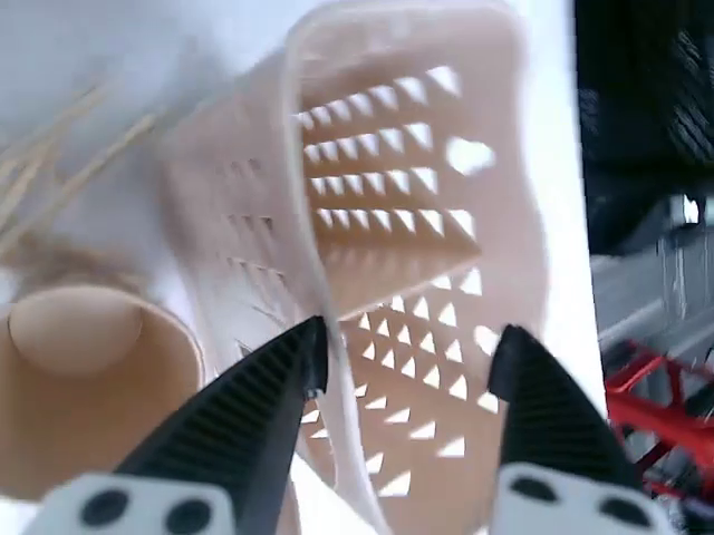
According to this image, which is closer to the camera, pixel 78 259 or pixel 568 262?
pixel 78 259

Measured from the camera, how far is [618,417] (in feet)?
5.117

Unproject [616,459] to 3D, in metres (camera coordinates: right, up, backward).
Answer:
(0.042, -0.033, -0.086)

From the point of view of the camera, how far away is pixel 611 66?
26.77 inches

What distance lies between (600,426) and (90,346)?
0.737 feet

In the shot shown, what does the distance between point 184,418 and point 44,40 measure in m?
0.195

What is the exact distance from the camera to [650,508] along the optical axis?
2.91 inches

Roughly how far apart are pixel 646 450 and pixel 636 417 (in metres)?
0.408

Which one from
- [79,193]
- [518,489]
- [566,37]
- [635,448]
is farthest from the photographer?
[635,448]

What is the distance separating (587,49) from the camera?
70.0 centimetres

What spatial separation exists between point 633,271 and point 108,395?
176.9 centimetres

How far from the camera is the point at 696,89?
1.976ft

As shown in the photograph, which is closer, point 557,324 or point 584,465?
point 584,465

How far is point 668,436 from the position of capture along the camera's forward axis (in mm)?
1436

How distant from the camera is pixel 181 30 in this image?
232mm

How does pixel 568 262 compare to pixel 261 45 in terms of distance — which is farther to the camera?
pixel 568 262

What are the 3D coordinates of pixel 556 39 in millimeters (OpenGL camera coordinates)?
(127, 154, -340)

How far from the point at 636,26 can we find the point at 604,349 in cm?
127.7

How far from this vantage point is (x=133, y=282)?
241 mm

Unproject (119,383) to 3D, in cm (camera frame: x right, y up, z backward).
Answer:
(-11.6, -5.4, -23.6)

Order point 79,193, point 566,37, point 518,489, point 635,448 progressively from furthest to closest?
point 635,448
point 566,37
point 79,193
point 518,489

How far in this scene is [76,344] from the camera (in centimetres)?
23.4

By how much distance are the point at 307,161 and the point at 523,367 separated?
7.25 inches
